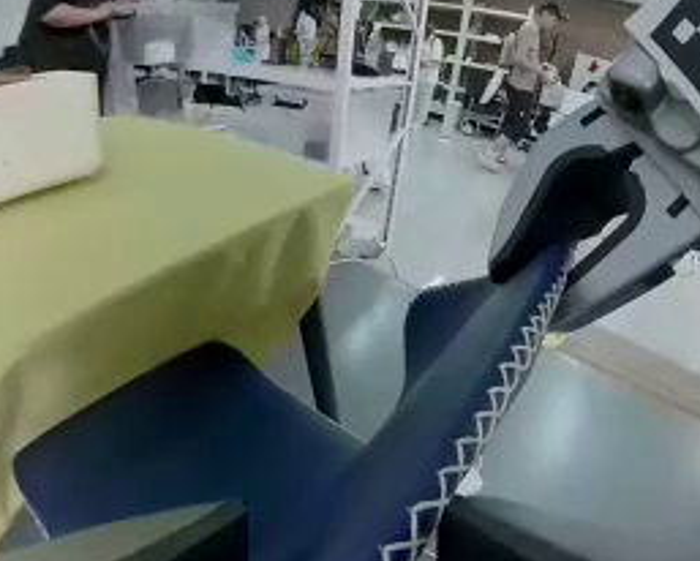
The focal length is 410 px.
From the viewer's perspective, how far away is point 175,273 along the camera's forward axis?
33.2cm

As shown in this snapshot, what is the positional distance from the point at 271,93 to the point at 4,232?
164.2 cm

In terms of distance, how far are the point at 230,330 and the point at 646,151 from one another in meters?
0.396

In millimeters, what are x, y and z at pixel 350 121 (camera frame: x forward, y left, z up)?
(1734, -3, 696)

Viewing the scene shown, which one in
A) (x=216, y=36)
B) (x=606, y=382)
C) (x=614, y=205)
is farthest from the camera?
(x=216, y=36)

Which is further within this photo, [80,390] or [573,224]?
[80,390]

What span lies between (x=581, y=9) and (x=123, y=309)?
6.886 m

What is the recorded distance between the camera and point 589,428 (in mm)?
1221

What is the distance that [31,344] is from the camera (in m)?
0.235

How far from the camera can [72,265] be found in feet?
0.994

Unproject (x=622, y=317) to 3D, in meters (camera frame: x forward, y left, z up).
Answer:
(2.224, -1.636, -0.210)

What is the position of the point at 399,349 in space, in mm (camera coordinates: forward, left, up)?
(1382, -168, -236)

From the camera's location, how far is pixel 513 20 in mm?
5277

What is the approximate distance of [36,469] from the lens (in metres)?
0.239

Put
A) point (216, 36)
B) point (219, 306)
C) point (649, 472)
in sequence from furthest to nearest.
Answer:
point (216, 36) → point (649, 472) → point (219, 306)

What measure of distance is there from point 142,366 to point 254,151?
1.294ft

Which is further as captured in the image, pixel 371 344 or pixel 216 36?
pixel 216 36

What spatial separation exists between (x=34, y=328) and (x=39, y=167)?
0.256 m

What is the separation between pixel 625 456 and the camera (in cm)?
111.8

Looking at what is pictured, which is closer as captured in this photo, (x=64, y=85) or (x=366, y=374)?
(x=64, y=85)

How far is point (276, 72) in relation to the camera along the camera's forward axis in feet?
5.505

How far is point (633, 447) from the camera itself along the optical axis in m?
1.146

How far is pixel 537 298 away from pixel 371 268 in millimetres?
1626
